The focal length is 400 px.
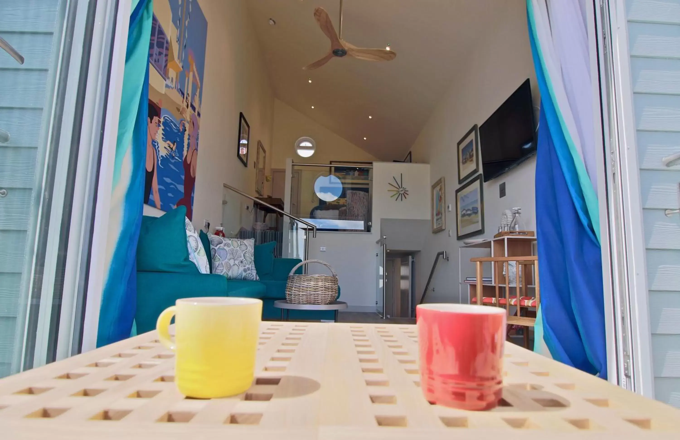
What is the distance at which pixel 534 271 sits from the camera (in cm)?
277

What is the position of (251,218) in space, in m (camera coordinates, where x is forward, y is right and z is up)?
(5.42, -1.21, 0.02)

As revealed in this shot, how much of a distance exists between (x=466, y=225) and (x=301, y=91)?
5151mm

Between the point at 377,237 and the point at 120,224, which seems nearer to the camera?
the point at 120,224

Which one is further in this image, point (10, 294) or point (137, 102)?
point (137, 102)

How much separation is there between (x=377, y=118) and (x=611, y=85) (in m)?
6.56

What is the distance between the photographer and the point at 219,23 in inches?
173

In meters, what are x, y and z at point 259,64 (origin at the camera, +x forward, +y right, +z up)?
(6.92, -1.39, 2.69)

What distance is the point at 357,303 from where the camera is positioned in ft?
21.7

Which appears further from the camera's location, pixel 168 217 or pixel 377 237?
pixel 377 237

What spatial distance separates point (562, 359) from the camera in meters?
1.76

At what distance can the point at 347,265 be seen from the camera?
662cm

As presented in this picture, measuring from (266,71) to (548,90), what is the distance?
655 centimetres

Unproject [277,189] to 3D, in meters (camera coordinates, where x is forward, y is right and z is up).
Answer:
(9.72, -1.52, 0.75)

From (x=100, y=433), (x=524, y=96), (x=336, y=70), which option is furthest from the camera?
(x=336, y=70)

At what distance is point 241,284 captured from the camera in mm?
3242

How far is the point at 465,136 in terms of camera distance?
4.89 metres

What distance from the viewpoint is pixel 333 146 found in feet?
32.3

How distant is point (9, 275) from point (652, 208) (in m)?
1.94

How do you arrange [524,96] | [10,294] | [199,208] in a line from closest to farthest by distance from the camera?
[10,294], [524,96], [199,208]

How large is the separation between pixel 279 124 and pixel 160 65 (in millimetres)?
6797

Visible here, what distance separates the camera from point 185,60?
11.1ft

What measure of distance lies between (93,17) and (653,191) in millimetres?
1892
